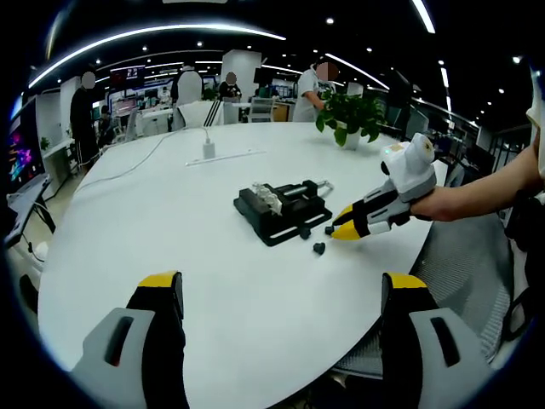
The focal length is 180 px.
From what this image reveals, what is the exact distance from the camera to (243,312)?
173 millimetres

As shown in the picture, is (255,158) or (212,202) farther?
(255,158)

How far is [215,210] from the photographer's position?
1.076 ft

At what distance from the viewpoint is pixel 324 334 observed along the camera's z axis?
154 millimetres

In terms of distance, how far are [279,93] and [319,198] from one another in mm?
5874

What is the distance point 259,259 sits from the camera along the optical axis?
244 mm

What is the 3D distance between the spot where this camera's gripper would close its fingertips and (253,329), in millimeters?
97

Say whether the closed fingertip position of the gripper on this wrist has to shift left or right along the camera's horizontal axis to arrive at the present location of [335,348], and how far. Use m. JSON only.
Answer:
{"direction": "right", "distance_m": 0.057}

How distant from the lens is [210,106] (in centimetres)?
107.9

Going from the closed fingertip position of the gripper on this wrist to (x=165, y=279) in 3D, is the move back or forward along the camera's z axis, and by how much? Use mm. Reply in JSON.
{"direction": "back", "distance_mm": 35}

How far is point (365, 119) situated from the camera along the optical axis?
0.688 meters

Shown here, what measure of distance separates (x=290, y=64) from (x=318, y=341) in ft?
21.748

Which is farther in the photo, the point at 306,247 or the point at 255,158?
the point at 255,158

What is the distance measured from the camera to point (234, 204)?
13.53 inches

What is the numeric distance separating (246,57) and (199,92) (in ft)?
12.862

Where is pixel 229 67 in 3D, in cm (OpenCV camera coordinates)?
(-152.4, -403.0, 435.0)

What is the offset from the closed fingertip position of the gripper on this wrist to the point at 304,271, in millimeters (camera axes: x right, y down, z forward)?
(31, 41, 116)

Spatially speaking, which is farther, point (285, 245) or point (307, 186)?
point (307, 186)

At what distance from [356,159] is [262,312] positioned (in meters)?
0.688

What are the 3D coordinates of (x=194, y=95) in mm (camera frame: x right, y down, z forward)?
(-1039, -1264, 1789)

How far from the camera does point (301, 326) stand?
0.163 meters

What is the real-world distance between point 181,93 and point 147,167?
1.883 metres

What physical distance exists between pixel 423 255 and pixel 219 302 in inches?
14.55

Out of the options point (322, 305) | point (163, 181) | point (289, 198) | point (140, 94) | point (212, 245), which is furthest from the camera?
point (140, 94)

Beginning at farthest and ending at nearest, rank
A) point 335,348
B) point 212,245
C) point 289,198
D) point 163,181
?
1. point 163,181
2. point 289,198
3. point 212,245
4. point 335,348

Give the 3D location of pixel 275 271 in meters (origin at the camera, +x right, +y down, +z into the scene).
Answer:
(-0.005, 0.098, 0.229)

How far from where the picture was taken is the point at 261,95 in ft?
11.449
